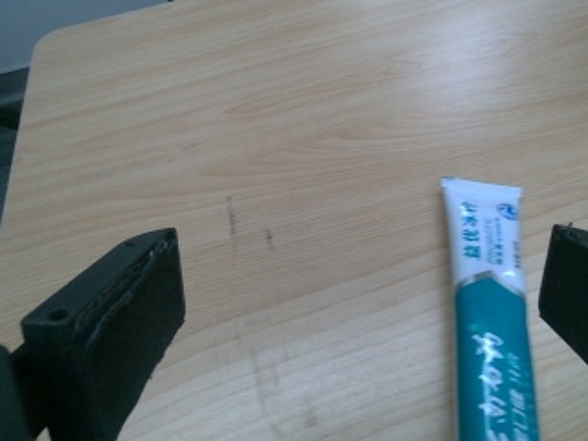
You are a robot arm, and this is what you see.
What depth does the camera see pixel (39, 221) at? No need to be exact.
273 mm from the camera.
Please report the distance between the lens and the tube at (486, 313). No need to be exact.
I'd estimate 176 mm.
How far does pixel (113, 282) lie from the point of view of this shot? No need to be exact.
It's roughly 71 mm from the lens.
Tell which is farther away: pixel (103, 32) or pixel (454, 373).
Looks like pixel (103, 32).
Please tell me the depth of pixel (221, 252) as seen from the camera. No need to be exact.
Roughly 240 mm from the viewpoint.
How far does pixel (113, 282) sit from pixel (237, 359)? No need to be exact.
The distance is about 145 mm.
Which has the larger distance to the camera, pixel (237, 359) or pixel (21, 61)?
Probably pixel (21, 61).
